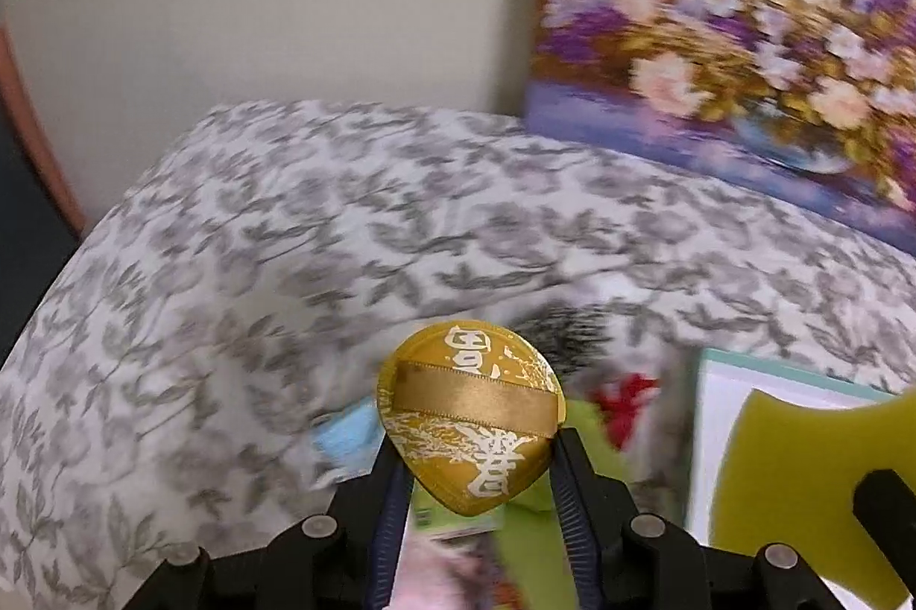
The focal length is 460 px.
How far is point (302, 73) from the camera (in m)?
0.562
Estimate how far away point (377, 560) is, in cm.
7.6
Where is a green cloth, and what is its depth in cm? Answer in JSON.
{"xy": [531, 547], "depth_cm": 21.5}
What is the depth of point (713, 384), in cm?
31.6
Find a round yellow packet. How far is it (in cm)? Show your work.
Location: (469, 402)
Edge pixels: (421, 330), (526, 487)
Span in pixels = √((526 − 421)² + (487 − 330)²) = 189 px
Real span ≈ 5.0 cm
Distance = focal length × real span ÷ span in pixels = 460 × 5.0 ÷ 189 = 12.2 cm
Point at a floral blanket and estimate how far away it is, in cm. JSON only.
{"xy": [245, 291], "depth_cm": 37.4}
